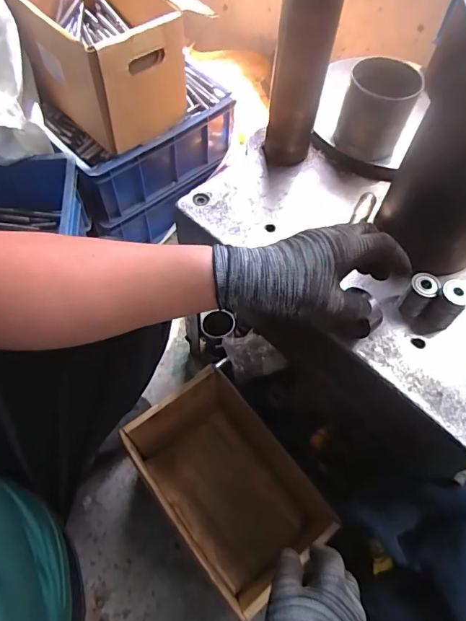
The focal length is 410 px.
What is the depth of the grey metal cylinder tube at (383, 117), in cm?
55.0
